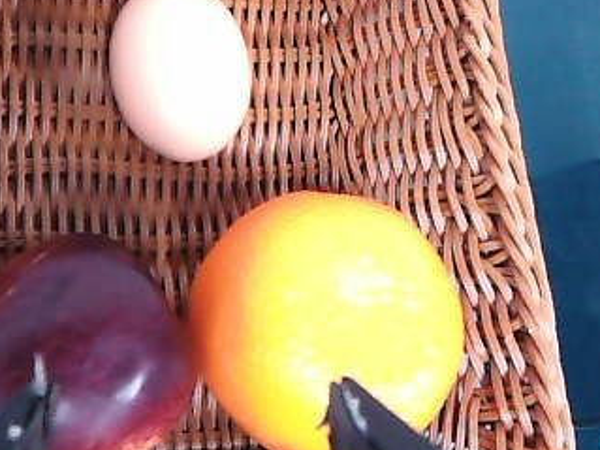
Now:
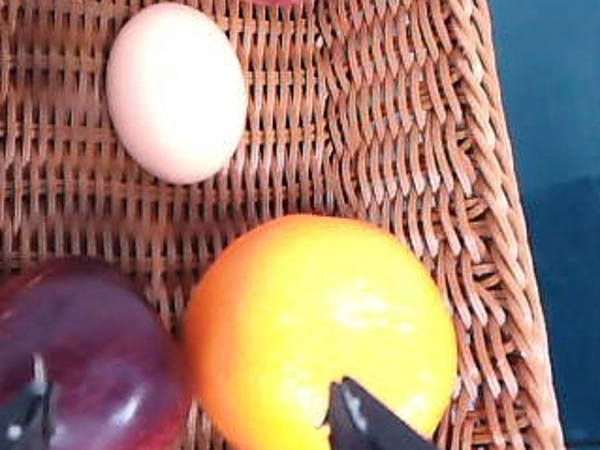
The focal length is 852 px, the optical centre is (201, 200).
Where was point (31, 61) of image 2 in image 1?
[33, 38]
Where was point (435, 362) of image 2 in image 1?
[442, 339]
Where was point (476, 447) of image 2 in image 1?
[483, 424]
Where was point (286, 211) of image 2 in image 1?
[291, 189]
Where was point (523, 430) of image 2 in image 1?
[531, 407]
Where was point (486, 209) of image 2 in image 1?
[493, 186]
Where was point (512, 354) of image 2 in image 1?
[519, 331]
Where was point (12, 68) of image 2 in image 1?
[14, 46]
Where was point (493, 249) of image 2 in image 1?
[501, 226]
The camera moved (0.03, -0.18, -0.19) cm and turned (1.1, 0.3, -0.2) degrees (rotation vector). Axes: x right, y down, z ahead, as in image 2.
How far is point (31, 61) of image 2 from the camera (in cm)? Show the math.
In image 1: (33, 38)
Lens distortion: small
With the camera's turn undone = (33, 38) rotated by (-1.1, -0.3, 0.2) degrees = (29, 54)
Shift in y = 54 - 61 = -7 px, too small to triangulate
Depth by eye ~ 28.3 cm
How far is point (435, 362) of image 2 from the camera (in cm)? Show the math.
In image 1: (442, 339)
Lens distortion: small
With the camera's turn undone = (442, 339) rotated by (-1.1, -0.3, 0.2) degrees = (437, 356)
Shift in y = 356 - 362 = -6 px, too small to triangulate
Depth by eye ~ 23.2 cm
